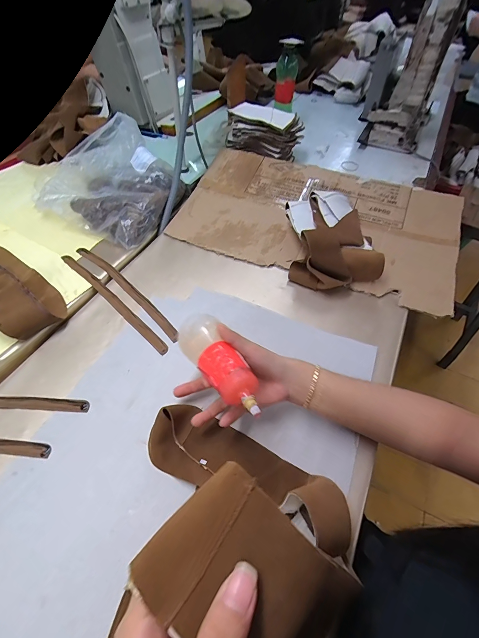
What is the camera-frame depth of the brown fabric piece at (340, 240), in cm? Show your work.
Opposite edges: (335, 191), (335, 289)
Real size parallel to the image plane ≈ 19.5 cm
Size in the image = 289 - 191 = 98 px
Focal length ≈ 310 px
Depth = focal length · real size / size in the image = 310 · 19.5 / 98 = 61.7 cm
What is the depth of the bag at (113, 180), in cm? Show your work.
Opposite edges: (38, 208), (135, 122)
Real size parallel to the image plane ≈ 30.0 cm
Size in the image = √((135 - 38)² + (208 - 122)²) = 130 px
Depth = focal length · real size / size in the image = 310 · 30.0 / 130 = 71.5 cm
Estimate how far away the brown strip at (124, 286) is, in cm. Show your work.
Opposite edges: (83, 248), (177, 337)
Real size parallel to the image plane ≈ 24.4 cm
Size in the image = √((177 - 83)² + (337 - 248)²) = 129 px
Depth = focal length · real size / size in the image = 310 · 24.4 / 129 = 58.6 cm
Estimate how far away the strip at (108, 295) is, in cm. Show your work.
Opposite edges: (65, 255), (166, 352)
Real size parallel to the image plane ≈ 25.5 cm
Size in the image = √((166 - 65)² + (352 - 255)²) = 140 px
Depth = focal length · real size / size in the image = 310 · 25.5 / 140 = 56.5 cm
